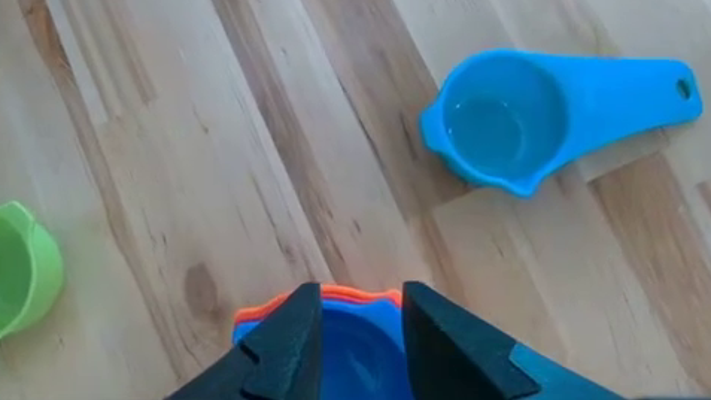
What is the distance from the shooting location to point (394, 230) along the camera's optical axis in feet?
0.80

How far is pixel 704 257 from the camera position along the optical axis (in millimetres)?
238

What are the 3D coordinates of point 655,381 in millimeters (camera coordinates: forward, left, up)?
(231, -139, -85)

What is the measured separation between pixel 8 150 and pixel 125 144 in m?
0.07

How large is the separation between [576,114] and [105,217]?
0.24m

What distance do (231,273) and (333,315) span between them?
0.268 ft

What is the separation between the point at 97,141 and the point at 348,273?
6.12 inches

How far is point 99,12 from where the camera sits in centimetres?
26.7

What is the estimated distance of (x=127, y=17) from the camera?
0.27 m

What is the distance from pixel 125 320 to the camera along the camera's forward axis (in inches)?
9.56

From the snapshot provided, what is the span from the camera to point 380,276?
24.2 centimetres

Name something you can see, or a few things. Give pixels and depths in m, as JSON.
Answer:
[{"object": "dark blue cup", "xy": [349, 375], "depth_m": 0.209}]

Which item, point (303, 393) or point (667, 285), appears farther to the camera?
point (667, 285)

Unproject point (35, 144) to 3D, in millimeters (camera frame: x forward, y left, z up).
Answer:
(258, 180, 32)

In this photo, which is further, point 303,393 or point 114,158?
point 114,158

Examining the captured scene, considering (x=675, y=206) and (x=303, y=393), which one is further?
(x=675, y=206)

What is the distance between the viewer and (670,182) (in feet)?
0.80

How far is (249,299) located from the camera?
242 mm
